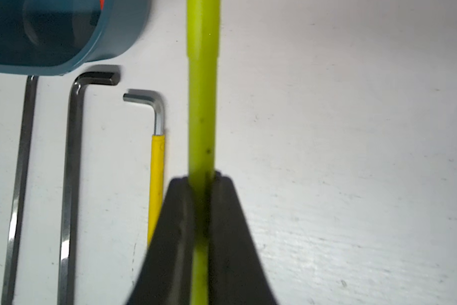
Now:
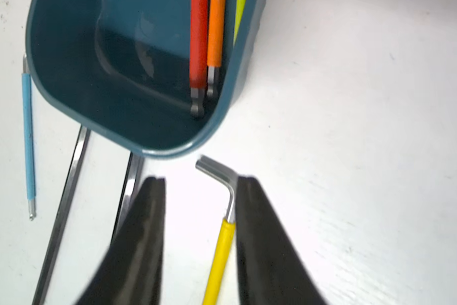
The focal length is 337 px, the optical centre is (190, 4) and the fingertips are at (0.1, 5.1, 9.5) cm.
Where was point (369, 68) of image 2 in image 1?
out of view
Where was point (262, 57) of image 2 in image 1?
out of view
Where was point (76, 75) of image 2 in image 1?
[7, 50]
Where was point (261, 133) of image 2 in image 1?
[171, 49]
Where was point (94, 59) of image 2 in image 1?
[25, 38]
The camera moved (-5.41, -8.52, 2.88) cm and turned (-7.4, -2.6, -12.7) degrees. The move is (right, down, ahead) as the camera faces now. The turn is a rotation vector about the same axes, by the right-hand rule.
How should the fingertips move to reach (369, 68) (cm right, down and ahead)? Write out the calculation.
In image 1: out of view, so can't triangulate
Depth by eye ≈ 20.6 cm
Right of the camera ≈ 10.9 cm
Down from the camera ≈ 3.7 cm
Offset = (right, down, depth) - fingertips = (10.9, 3.7, 20.6) - (0.1, 5.1, 9.5) = (10.8, -1.4, 11.1) cm
Between the fingers? no
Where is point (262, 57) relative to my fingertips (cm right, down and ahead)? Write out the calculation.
In image 1: out of view, so can't triangulate
Depth by eye ≈ 23.4 cm
Right of the camera ≈ 5.0 cm
Down from the camera ≈ 3.5 cm
Offset = (right, down, depth) - fingertips = (5.0, 3.5, 23.4) - (0.1, 5.1, 9.5) = (4.9, -1.6, 13.9) cm
Between the fingers? no
